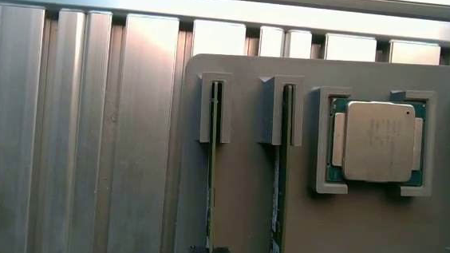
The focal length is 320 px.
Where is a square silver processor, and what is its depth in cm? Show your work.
Pixel: (380, 128)
Opposite edges: (376, 181), (381, 102)
Apparent size = sqrt((381 - 376)**2 + (181 - 102)**2) = 79 px
True size ~ 4.2 cm
Distance = focal length * true size / apparent size = 320 * 4.2 / 79 = 17.0 cm
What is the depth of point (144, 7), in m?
0.186
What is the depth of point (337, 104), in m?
0.169
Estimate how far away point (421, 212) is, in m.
0.182
